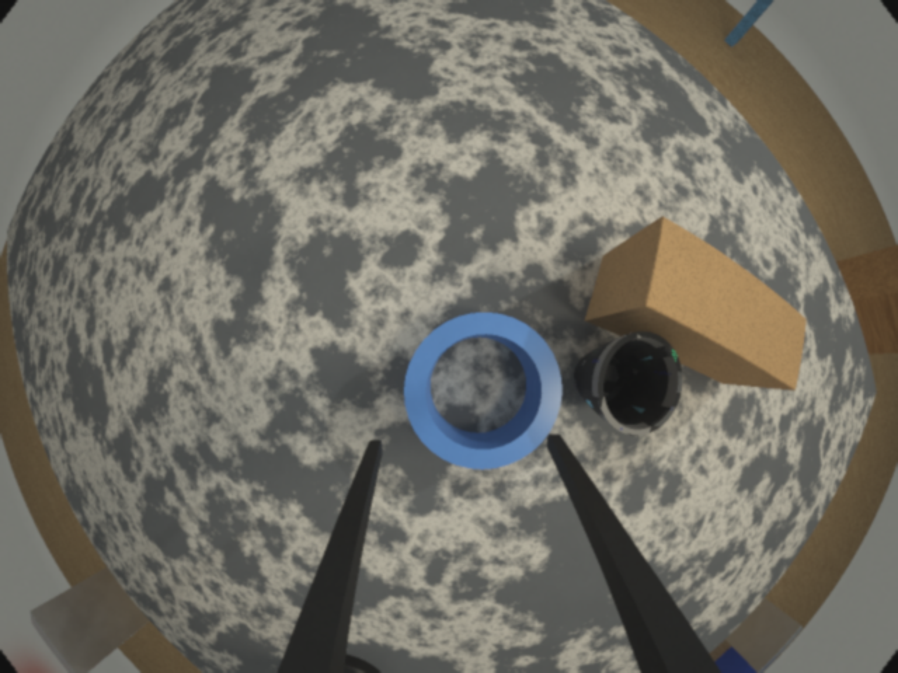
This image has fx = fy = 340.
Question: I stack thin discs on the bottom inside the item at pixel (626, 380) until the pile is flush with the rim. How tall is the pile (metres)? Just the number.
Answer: 0.07

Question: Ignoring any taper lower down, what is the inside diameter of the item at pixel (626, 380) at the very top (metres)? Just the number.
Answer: 0.06

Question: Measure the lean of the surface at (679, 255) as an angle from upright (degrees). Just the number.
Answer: 90

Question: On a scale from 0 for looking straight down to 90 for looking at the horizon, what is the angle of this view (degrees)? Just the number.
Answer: 3

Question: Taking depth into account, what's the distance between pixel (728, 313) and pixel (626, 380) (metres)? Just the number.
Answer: 0.10

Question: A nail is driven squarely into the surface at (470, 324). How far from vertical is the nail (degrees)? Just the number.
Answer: 0

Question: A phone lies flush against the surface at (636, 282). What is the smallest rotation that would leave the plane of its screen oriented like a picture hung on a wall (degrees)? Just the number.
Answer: 0

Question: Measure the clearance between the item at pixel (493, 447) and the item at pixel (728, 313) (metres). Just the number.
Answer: 0.05

